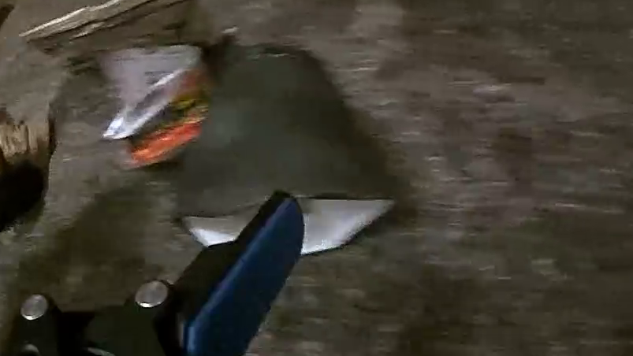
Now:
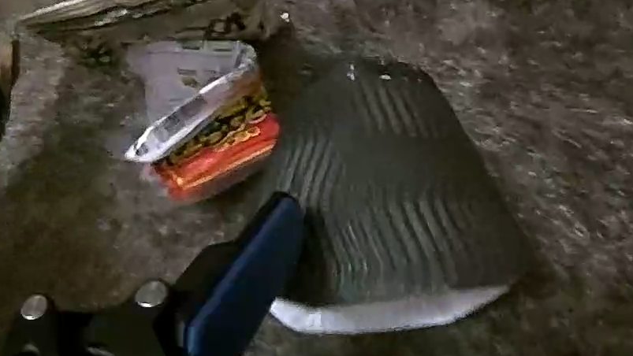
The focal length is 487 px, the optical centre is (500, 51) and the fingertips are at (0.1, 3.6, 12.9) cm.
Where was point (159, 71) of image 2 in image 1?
[129, 74]
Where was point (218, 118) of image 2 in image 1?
[175, 107]
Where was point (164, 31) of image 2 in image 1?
[127, 39]
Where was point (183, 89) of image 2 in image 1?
[148, 87]
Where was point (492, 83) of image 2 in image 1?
[387, 66]
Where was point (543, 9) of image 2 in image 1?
[442, 4]
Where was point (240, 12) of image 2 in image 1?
[182, 21]
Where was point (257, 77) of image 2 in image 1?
[203, 74]
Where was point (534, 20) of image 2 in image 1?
[432, 14]
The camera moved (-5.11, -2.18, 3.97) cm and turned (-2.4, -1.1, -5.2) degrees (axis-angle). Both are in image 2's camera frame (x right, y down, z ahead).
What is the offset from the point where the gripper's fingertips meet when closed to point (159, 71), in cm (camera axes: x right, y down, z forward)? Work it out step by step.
Match in image 1: (129, 74)
Lens distortion: too large to triangulate
Depth by eye: about 16.0 cm
Right of the camera: about -13.7 cm
Down from the camera: about 0.8 cm
From the fingertips = (right, down, depth) - fingertips = (-13.7, 0.8, 16.0) - (0.1, 3.6, 12.9) = (-13.8, -2.8, 3.1) cm
Between the fingers? no
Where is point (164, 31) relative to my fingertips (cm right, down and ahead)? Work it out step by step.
Match in image 1: (127, 39)
Lens distortion: too large to triangulate
Depth by eye: about 13.8 cm
Right of the camera: about -11.5 cm
Down from the camera: about -0.7 cm
From the fingertips = (right, down, depth) - fingertips = (-11.5, -0.7, 13.8) - (0.1, 3.6, 12.9) = (-11.6, -4.3, 0.9) cm
Between the fingers? no
